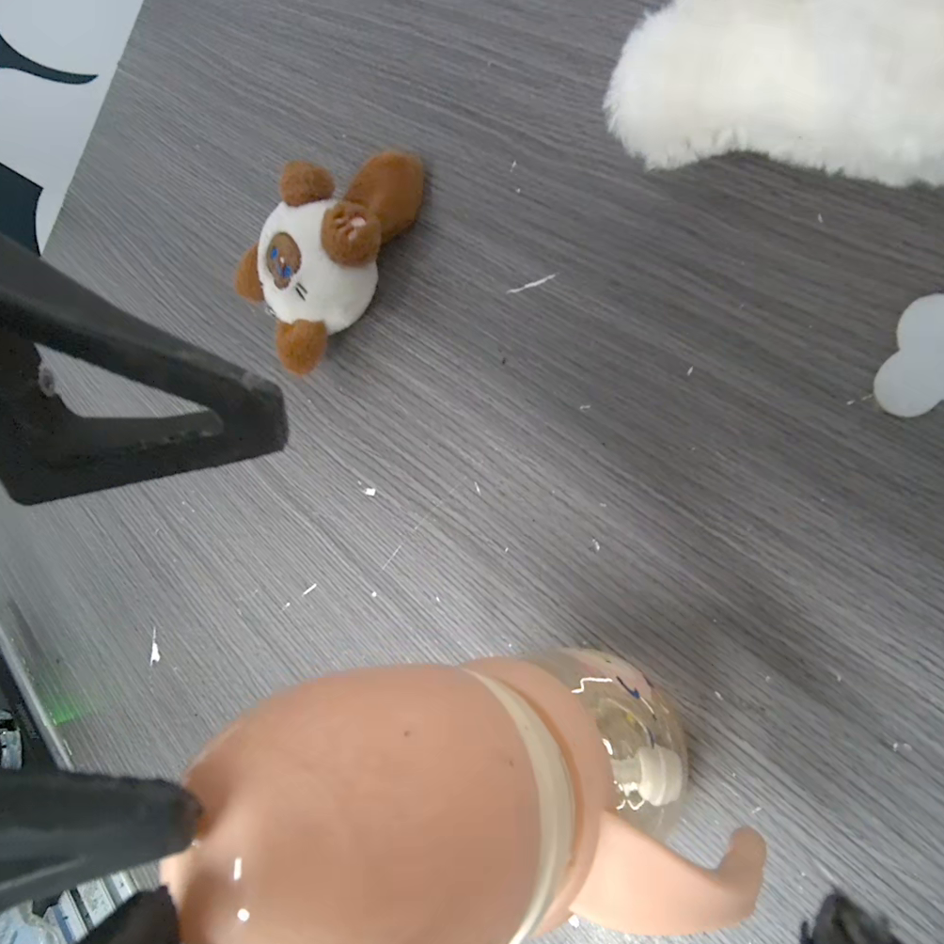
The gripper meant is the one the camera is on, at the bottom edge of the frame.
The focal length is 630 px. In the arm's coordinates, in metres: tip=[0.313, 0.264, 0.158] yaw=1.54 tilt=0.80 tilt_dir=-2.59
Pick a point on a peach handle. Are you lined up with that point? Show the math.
Peach handle: at (647, 892)
Spot straight below the gripper: (632, 846)
Offset right in the picture ≈ 0.002 m
Offset up in the picture ≈ -0.009 m
Picture right, in the arm's axes = (cos(yaw), sin(yaw)) = (cos(1.54), sin(1.54)) = (0.031, 1.000)
Picture up, in the arm's axes = (-sin(yaw), cos(yaw)) = (-1.000, 0.031)
Move = offset right · picture right + offset up · picture up = 0.002 · (0.031, 1.000) + (-0.009) · (-1.000, 0.031) = (0.009, 0.002) m
Goal = tip + move = (0.313, 0.264) + (0.009, 0.002) = (0.322, 0.266) m
Distance to move = √(0.009² + 0.002²) = 0.009 m
Lined up (within 0.02 m)? 0.009 < 0.02, so yes
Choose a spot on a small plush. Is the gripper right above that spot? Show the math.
Small plush: at (308, 269)
Spot straight below the gripper: (632, 846)
Offset right in the picture ≈ -0.166 m
Offset up in the picture ≈ 0.210 m
Picture right, in the arm's axes = (cos(yaw), sin(yaw)) = (cos(1.54), sin(1.54)) = (0.031, 1.000)
Picture up, in the arm's axes = (-sin(yaw), cos(yaw)) = (-1.000, 0.031)
Move = offset right · picture right + offset up · picture up = -0.166 · (0.031, 1.000) + 0.210 · (-1.000, 0.031) = (-0.215, -0.159) m
Goal = tip + move = (0.313, 0.264) + (-0.215, -0.159) = (0.098, 0.105) m
Distance to move = √((-0.215)² + (-0.159)²) = 0.267 m
Lined up (within 0.02 m)? 0.267 ≥ 0.02, so no
